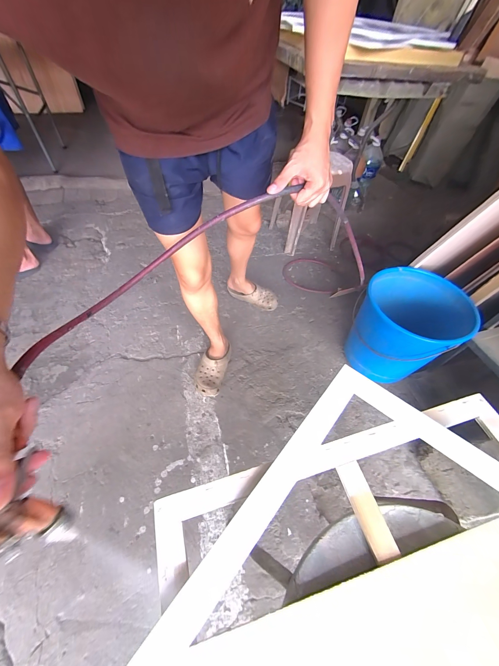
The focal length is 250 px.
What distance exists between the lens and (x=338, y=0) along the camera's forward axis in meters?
0.318

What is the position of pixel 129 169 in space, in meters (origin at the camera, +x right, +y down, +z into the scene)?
(-0.222, -0.302, 0.467)

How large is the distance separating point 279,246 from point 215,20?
4.314 ft

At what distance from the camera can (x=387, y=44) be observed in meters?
1.004

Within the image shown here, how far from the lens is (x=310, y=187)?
0.443m

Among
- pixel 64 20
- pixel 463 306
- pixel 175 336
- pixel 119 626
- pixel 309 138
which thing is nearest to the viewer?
pixel 64 20

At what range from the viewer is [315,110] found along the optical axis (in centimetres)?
40.3

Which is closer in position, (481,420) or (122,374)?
(481,420)

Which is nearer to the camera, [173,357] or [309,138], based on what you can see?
[309,138]

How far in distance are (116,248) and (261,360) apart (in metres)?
1.052

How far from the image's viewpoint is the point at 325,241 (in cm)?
156.4

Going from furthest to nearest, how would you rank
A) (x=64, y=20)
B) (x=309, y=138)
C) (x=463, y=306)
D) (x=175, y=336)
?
(x=175, y=336) > (x=463, y=306) > (x=309, y=138) > (x=64, y=20)

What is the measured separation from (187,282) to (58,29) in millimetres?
448

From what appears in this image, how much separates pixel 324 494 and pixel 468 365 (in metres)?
0.669

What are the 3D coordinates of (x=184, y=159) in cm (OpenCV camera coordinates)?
(-12.1, -32.3, 47.1)

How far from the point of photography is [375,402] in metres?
0.460

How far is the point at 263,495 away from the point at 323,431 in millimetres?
141

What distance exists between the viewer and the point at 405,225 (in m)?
1.669

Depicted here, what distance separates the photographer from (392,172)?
2174mm

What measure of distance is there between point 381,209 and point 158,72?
2055 millimetres

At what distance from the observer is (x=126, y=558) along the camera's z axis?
0.662 metres

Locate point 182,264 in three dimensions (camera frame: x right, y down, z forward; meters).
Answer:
(-0.158, -0.162, 0.599)

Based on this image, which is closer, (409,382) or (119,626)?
(119,626)
